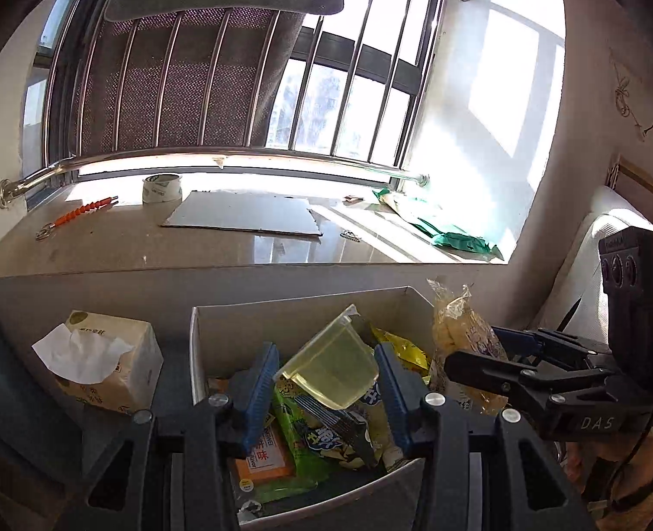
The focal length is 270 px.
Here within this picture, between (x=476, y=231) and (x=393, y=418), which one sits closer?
(x=393, y=418)

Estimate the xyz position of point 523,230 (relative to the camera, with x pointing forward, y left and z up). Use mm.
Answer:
(549, -510, 99)

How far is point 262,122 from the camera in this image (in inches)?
25.40

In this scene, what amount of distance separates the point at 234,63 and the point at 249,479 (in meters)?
0.806

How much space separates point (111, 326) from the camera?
0.747ft

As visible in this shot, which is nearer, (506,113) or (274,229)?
(274,229)

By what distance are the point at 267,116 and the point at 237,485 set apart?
775mm

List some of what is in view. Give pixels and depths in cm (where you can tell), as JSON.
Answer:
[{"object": "snack-filled box", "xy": [297, 313], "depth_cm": 29.6}, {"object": "jelly cup", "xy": [332, 369]}]

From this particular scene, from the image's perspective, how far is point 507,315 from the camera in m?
0.780

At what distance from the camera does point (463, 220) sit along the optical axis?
2.415 ft

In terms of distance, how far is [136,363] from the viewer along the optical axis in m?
0.214

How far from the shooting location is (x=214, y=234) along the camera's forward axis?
391 millimetres

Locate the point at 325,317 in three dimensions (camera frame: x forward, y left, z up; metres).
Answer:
(0.317, 0.002, -0.063)

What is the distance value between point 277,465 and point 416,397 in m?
0.203

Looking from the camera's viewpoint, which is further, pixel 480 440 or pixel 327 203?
pixel 327 203

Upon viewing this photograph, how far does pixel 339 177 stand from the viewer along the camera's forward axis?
91.0cm

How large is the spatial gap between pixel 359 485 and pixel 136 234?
461mm

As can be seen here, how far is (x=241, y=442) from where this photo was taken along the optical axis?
61 millimetres
